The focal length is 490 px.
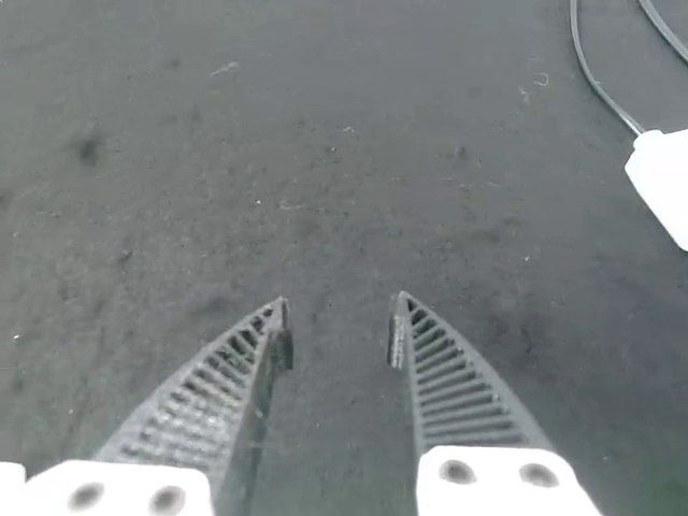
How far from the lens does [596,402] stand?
0.172 metres

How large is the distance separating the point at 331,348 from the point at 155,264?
0.092 meters

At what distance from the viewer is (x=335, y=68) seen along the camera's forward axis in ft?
0.890

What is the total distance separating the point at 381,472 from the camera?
0.170 m

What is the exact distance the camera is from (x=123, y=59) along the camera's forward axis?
0.299 meters

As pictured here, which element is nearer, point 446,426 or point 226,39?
point 446,426

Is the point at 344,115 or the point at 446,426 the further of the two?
the point at 344,115

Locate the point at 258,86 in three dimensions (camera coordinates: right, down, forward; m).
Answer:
(-0.044, -0.091, 0.272)

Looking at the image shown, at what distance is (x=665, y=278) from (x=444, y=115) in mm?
121

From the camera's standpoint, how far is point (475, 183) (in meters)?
0.223

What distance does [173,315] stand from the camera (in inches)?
8.25

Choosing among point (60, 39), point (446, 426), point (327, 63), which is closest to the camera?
point (446, 426)

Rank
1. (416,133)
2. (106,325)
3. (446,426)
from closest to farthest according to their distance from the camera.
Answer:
1. (446,426)
2. (106,325)
3. (416,133)

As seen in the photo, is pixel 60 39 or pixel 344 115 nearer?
pixel 344 115

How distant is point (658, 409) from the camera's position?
0.551 ft

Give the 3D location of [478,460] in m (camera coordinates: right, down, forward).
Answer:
(0.022, 0.033, 0.078)

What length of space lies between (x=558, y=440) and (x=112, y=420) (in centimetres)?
16.5

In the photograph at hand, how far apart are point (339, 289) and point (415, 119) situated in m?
0.099

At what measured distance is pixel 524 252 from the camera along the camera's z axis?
0.204 metres

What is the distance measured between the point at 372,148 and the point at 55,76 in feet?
0.677

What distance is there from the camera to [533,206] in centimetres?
21.4

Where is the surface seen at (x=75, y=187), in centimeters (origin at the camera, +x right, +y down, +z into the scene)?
(-13.5, -3.3, 25.2)

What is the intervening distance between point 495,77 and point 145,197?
0.187 m
